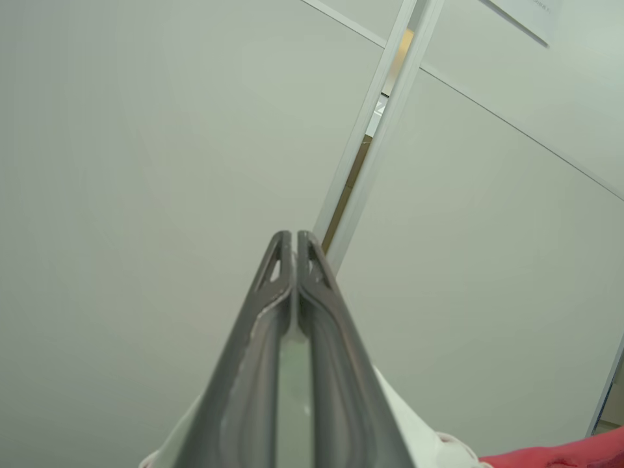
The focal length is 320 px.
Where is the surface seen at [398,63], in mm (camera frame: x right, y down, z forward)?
(197, -389, 728)

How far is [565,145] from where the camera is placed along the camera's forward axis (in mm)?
867

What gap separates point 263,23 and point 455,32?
460 mm

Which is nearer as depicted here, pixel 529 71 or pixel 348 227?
pixel 348 227

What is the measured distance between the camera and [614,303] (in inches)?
36.78

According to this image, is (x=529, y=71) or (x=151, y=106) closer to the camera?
(x=151, y=106)

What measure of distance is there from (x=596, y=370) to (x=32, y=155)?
147.1cm

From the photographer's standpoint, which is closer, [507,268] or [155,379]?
[155,379]

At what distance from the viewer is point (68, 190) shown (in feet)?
1.802

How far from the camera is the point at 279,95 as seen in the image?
65.1 centimetres

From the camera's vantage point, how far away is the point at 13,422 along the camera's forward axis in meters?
0.549

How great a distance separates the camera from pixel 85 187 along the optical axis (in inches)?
21.94

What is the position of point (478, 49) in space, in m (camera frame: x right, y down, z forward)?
(0.403, -0.449, 0.782)

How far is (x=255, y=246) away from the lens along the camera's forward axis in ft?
2.156

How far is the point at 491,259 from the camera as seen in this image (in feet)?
2.671

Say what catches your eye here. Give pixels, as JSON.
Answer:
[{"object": "red garment", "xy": [615, 448]}]

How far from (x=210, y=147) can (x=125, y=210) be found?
0.206 metres

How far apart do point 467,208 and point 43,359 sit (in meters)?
0.957
